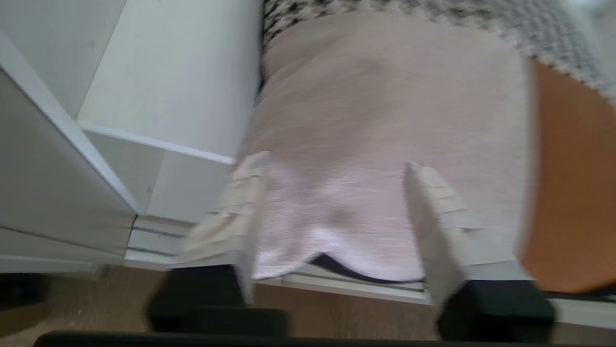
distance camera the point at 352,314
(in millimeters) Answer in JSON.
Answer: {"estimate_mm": 854}
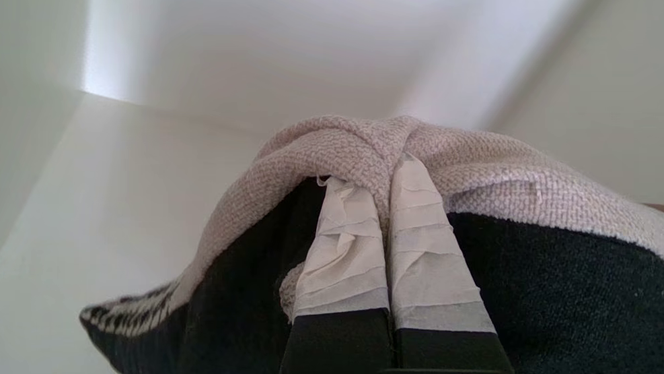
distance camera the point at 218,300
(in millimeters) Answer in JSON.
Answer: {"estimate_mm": 125}
